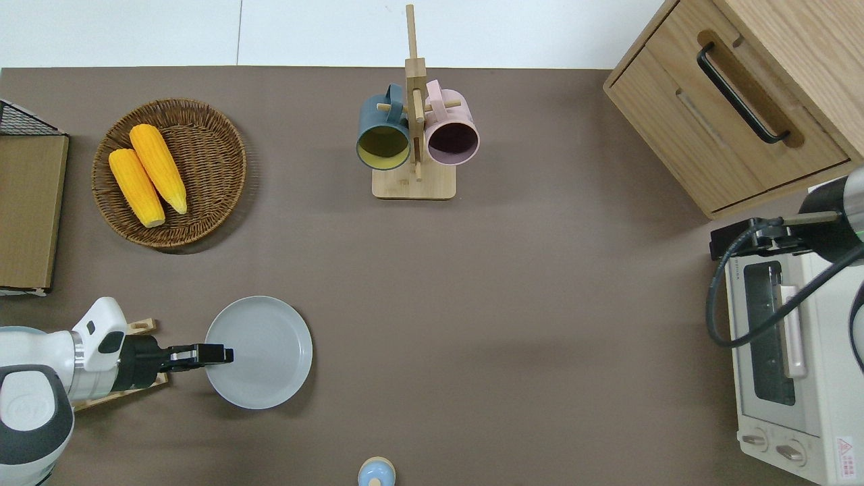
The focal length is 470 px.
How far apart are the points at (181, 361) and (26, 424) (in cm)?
19.7
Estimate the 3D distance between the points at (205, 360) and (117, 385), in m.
0.106
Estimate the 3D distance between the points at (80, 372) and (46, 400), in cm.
6.8
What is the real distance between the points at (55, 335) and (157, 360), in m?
0.119
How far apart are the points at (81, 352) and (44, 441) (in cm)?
11.7
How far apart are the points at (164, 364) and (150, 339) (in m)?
0.039
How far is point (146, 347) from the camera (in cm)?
63.4
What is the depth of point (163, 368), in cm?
67.9
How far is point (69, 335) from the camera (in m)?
0.577
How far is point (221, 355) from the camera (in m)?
0.733
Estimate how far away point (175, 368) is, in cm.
66.9
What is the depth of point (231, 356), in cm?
74.5
